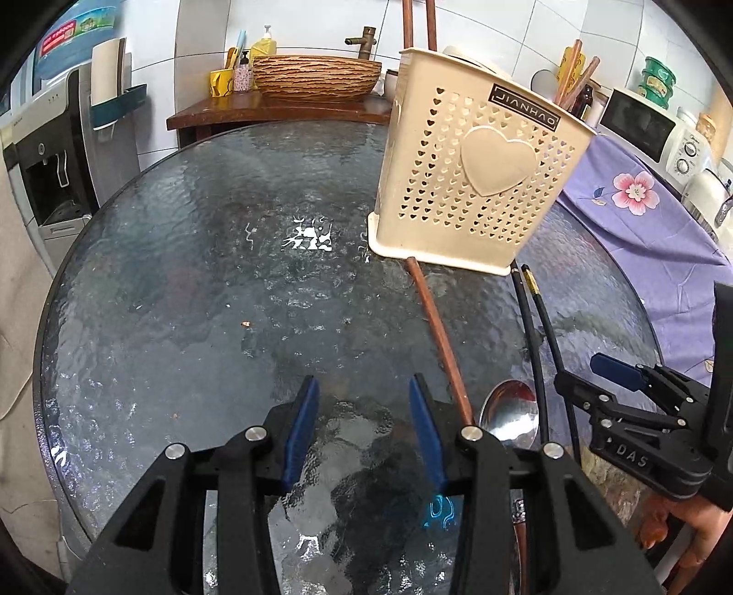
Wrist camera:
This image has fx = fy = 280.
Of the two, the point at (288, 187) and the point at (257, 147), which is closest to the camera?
the point at (288, 187)
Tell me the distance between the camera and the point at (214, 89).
63.3 centimetres
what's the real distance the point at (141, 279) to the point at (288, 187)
17.6 centimetres
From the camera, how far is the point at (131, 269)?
16.9 centimetres
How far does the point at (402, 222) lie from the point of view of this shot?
19.7 centimetres
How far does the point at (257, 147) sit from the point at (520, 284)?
38.9 centimetres
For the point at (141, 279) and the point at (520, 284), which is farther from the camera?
the point at (520, 284)
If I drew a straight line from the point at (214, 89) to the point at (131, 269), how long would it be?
91.6 centimetres
